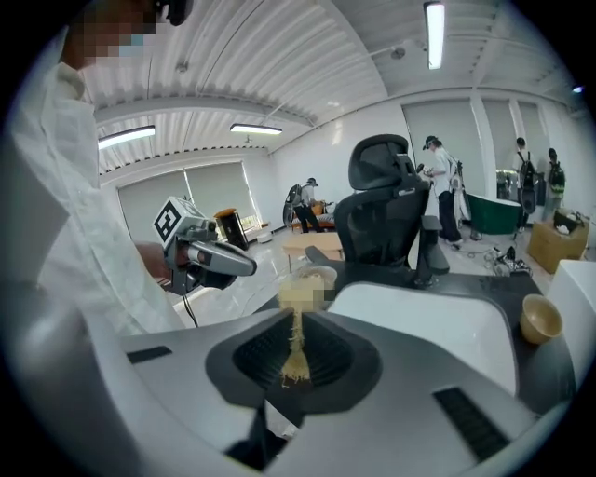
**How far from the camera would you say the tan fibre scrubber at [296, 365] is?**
about 0.10 m

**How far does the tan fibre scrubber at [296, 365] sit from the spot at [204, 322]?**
about 2.06 m

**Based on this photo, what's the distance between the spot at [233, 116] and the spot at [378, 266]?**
about 3.28 m

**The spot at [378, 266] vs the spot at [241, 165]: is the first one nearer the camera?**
yes

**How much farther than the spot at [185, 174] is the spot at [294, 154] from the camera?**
about 1.05 m

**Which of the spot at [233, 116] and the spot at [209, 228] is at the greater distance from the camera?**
the spot at [233, 116]

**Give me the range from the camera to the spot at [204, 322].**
about 1.44 m

